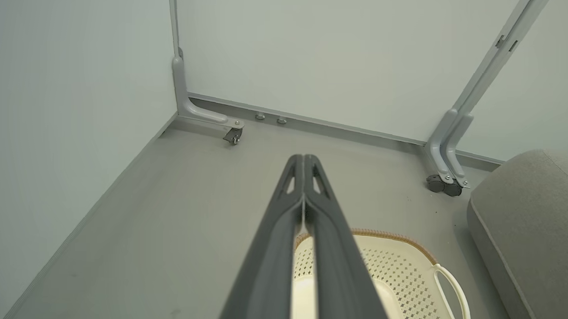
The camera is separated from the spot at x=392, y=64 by 29.5 in.
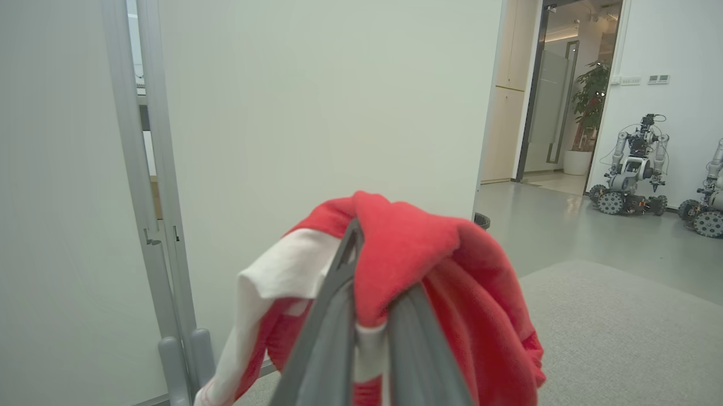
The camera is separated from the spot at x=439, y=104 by 36.4 in.
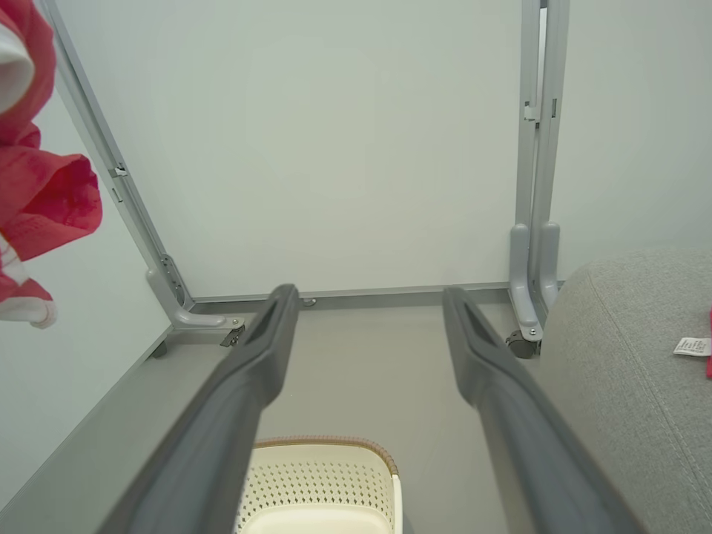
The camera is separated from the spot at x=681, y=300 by 14.6 in.
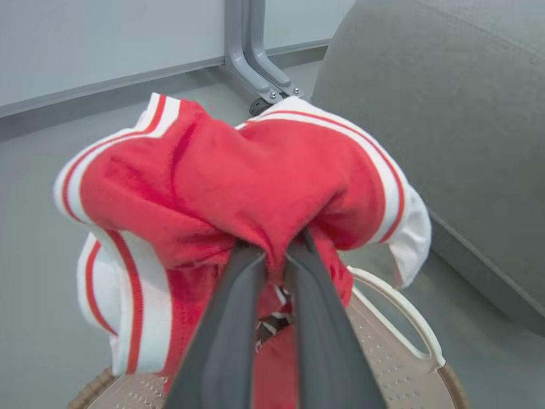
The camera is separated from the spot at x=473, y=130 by 12.4 in.
